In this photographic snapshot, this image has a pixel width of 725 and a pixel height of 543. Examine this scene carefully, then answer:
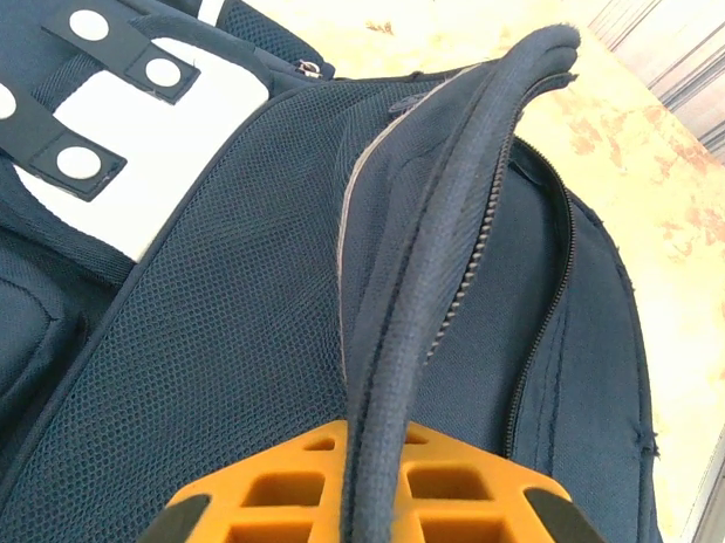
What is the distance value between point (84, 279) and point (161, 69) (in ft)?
0.330

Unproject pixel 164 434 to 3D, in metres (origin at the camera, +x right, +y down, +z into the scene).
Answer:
(-0.056, 0.046, 0.127)

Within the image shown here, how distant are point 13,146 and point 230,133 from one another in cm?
7.7

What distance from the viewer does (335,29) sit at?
0.383 m

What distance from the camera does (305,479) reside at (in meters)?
0.071

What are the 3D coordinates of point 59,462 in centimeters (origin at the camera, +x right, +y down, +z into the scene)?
(-7.9, 5.0, 11.7)

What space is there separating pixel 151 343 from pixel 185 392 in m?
0.018

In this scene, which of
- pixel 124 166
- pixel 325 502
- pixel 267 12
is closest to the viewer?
pixel 325 502

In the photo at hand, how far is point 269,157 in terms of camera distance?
6.96 inches

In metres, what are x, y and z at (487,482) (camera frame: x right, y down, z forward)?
(0.018, 0.030, 0.065)

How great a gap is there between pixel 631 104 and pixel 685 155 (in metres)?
0.084

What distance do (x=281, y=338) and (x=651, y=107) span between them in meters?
0.586

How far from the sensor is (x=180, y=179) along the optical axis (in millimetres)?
177

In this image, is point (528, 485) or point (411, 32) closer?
point (528, 485)

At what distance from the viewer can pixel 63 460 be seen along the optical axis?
4.61 inches

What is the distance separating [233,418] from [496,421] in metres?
0.090

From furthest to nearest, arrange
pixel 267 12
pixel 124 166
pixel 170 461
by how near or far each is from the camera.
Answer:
pixel 267 12 → pixel 124 166 → pixel 170 461

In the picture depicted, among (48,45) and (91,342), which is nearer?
(91,342)

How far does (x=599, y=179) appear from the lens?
43.3 cm

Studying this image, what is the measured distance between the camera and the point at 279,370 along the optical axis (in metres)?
0.143

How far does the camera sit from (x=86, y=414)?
0.403 ft

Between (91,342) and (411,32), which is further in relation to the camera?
(411,32)

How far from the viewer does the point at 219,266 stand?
0.502ft
